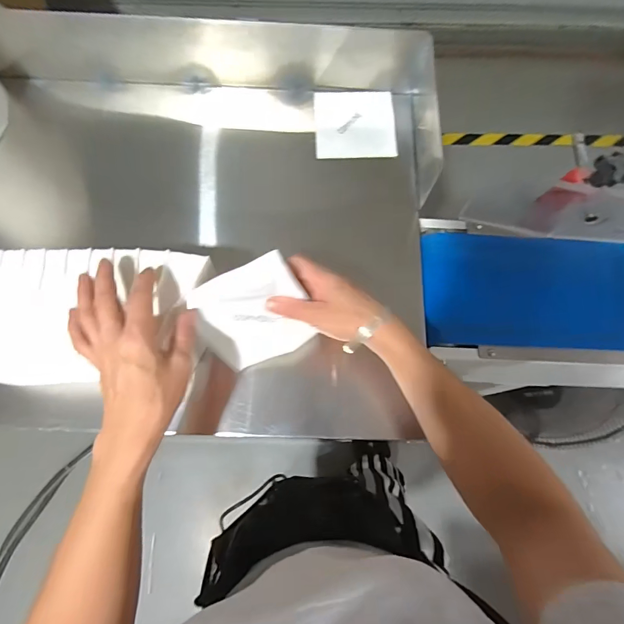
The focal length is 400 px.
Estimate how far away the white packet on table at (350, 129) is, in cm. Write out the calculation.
Edge pixels: (314, 124), (395, 124)
Real size ≈ 11.9 cm
Size in the image = 395 - 314 = 81 px
Distance from the camera = focal length * real size / size in the image = 400 * 11.9 / 81 = 58.8 cm
